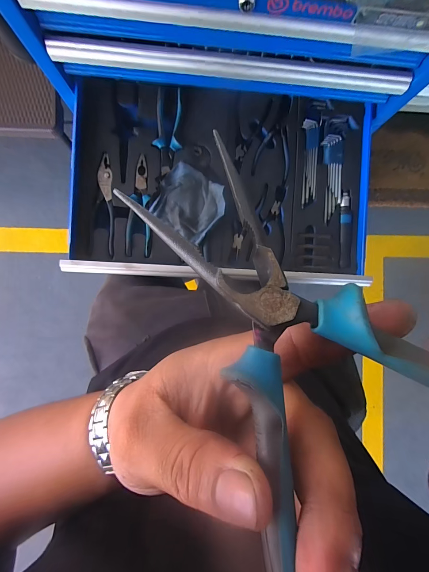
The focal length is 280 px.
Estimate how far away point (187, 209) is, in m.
0.531
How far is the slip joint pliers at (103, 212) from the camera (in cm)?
54.8
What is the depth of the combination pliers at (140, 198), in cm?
54.6
